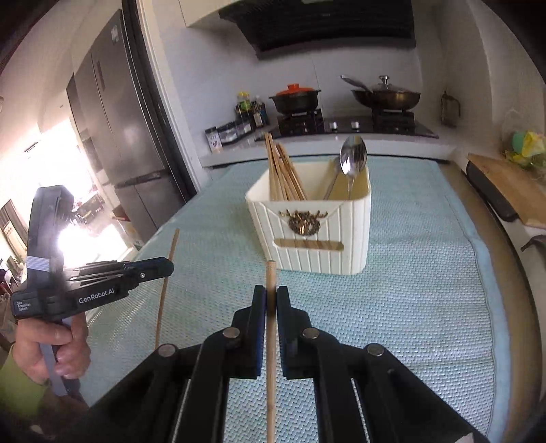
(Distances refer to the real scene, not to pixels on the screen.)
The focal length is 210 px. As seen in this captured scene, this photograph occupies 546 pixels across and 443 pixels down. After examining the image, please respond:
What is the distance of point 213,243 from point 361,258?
0.29 metres

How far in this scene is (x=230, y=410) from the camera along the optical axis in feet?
0.56

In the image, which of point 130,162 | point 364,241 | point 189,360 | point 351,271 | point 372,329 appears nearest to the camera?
point 189,360

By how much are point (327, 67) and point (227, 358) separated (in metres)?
1.28

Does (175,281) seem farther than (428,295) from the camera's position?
Yes

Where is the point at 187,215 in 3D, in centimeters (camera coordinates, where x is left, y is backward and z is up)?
(23.3, -56.3, 5.8)

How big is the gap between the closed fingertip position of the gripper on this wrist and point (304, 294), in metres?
0.16

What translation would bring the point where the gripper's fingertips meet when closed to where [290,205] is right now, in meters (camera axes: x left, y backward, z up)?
(-0.023, -0.109, 0.071)

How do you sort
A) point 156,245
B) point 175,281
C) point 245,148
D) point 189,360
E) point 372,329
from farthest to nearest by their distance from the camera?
point 245,148, point 156,245, point 175,281, point 372,329, point 189,360

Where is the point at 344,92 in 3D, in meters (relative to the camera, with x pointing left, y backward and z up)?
(-0.412, -0.905, 0.789)

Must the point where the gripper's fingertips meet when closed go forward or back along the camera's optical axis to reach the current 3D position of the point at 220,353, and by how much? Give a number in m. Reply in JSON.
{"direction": "back", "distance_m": 0.065}

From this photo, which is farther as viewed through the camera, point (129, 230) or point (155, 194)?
point (129, 230)

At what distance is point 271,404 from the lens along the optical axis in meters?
0.11

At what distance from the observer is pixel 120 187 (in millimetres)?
1226

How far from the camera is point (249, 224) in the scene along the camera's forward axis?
0.45 m

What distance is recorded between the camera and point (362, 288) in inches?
10.33

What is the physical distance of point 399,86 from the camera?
74.0 cm

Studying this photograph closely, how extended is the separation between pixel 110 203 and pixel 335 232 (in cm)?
291.7

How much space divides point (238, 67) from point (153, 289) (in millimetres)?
1312

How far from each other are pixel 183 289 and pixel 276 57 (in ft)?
4.13

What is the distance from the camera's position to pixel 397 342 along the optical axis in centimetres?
18.7

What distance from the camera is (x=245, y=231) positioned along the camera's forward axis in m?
0.43

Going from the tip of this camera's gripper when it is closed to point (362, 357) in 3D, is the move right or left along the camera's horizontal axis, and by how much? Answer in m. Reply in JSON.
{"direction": "right", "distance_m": 0.033}

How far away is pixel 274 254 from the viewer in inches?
12.03

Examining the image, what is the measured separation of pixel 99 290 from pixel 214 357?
129 millimetres

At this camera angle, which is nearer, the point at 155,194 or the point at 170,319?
the point at 170,319

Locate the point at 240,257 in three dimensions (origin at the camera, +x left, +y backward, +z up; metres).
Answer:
(0.052, -0.372, -0.039)
